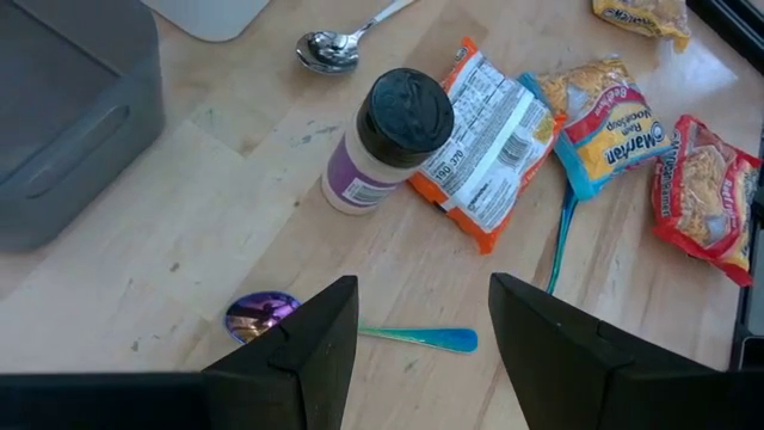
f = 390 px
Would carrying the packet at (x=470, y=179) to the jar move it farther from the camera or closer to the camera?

closer

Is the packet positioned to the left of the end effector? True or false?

false

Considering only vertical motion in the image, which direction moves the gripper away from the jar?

down

